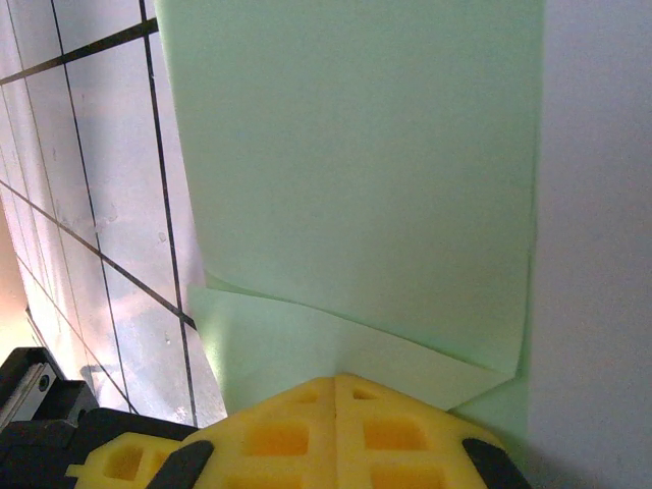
**Not the pixel distance, the real one: how far is the point at (131, 234) from the point at (456, 346)?**
15.5 centimeters.

**Is the point at (82, 205) more in the foreground than the point at (619, 356)?**
No.

**Is the point at (295, 393) nearer than 20 centimeters to the camera or not?**
Yes.

**In this picture, how far from the camera is the point at (38, 387)?**
14.5 centimeters.

**Give the depth of the point at (131, 234) relative to the camera.**
17.8 centimeters.

**From where this photo was taken, how far away is the point at (619, 313)?**
5.0 centimeters.

**how far is it the point at (619, 356) to the point at (619, 313)**
0.6 centimeters.

